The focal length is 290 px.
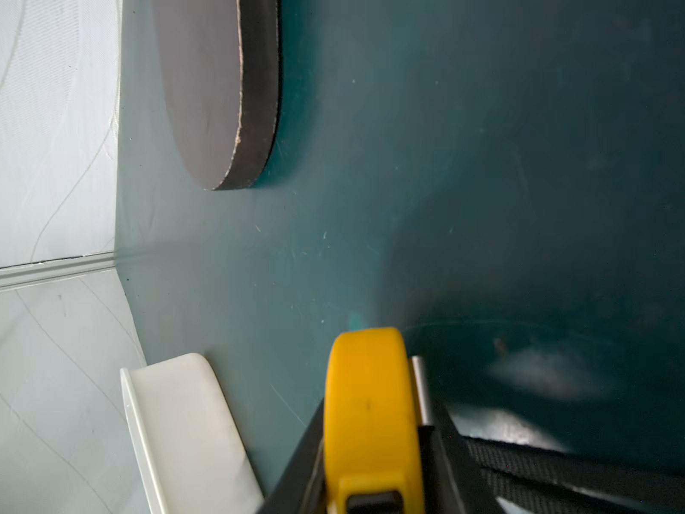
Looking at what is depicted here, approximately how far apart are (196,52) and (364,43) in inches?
4.35

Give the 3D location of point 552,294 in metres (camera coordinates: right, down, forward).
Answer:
(0.058, 0.010, 0.074)

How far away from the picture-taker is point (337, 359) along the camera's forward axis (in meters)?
0.080

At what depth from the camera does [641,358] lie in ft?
0.205

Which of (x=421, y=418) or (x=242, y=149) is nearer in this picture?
(x=421, y=418)

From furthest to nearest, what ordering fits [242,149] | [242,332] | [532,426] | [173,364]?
[173,364]
[242,332]
[242,149]
[532,426]

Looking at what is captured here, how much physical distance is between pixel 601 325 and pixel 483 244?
35 millimetres

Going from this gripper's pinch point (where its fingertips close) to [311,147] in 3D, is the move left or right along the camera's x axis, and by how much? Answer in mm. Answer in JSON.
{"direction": "left", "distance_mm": 25}

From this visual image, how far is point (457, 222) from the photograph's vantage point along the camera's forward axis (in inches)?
3.61

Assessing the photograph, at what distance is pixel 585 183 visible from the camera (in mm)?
65

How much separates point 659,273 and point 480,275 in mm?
41

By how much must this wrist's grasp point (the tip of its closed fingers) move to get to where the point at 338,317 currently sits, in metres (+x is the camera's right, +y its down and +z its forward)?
(-0.012, -0.021, 0.051)

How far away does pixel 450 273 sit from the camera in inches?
3.81

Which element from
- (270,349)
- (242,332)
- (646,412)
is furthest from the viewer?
(242,332)

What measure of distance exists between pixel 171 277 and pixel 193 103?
255 millimetres

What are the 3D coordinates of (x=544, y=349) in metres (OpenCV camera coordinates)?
(0.059, 0.025, 0.078)

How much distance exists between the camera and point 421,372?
0.086 meters

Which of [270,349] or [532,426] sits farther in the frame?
[270,349]

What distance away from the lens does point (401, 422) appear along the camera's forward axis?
2.67 inches

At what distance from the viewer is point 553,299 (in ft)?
0.245

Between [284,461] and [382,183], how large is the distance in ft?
0.289

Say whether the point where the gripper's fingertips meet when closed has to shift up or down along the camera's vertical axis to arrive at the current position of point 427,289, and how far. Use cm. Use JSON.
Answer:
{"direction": "up", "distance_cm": 3.8}

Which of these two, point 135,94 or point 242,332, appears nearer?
point 242,332

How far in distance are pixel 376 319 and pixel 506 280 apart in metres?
0.059

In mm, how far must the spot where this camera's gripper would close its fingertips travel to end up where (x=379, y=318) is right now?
38

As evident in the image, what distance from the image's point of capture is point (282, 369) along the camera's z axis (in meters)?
0.200

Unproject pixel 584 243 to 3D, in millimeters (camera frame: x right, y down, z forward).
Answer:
(62, -3, 68)
